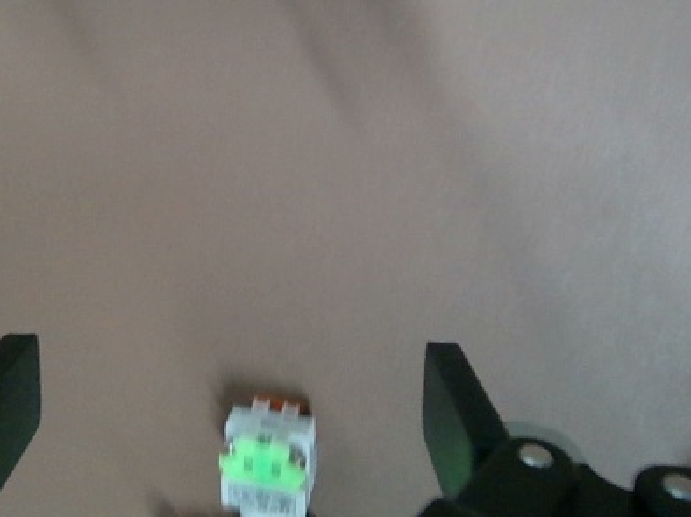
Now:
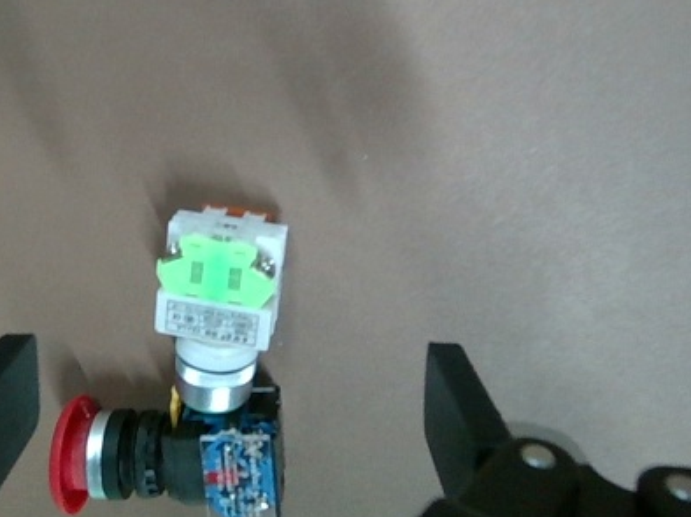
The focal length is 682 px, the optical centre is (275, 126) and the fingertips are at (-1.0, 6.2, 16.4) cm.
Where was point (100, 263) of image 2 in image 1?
[179, 435]
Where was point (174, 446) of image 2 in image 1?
out of view
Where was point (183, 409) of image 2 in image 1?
out of view
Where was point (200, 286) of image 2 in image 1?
[251, 473]
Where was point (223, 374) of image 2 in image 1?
out of view
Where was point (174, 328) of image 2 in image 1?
[235, 501]
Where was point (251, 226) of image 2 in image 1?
[287, 422]
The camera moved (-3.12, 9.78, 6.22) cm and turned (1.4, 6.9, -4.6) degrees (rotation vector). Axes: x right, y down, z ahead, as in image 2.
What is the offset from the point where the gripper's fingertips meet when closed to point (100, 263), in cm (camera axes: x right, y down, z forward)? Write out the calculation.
Match in image 1: (179, 435)
Lens distortion: small
Without the rotation = (179, 435) rotated by (-1.4, -6.9, 4.6) degrees = (65, 452)
Parallax in y = 452 - 263 = 189 px
Pixels from centre = 452 - 126 = 326 px
Depth = (focal length * move down - pixels from centre * move ahead) / parallax = (682 * 9.78 - 326 * 6.22) / 189 = (6669.96 - 2027.72) / 189 = 4642.24 / 189 = 24.6 cm
Right of the camera = (x - centre x) * depth / focal length = (100 - 275) * 24.6 / 682 = -6.3 cm
Down from the camera = (y - centre y) * depth / focal length = (263 - 126) * 24.6 / 682 = 4.9 cm
Offset = (right, down, depth) - fingertips = (-6.3, 4.9, 24.6) - (-1.0, 6.2, 16.4) = (-5.3, -1.3, 8.2) cm
If I closed now, would that point be between the fingertips? no
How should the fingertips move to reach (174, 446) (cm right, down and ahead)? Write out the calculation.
Match in image 1: out of view, so can't triangulate
Depth: about 22.4 cm
Right of the camera = (x - centre x) * depth / focal length = (174 - 275) * 22.4 / 682 = -3.3 cm
Down from the camera = (y - centre y) * depth / focal length = (446 - 126) * 22.4 / 682 = 10.5 cm
Offset = (right, down, depth) - fingertips = (-3.3, 10.5, 22.4) - (-1.0, 6.2, 16.4) = (-2.3, 4.3, 6.0) cm
If I closed now, would that point be between the fingertips? no
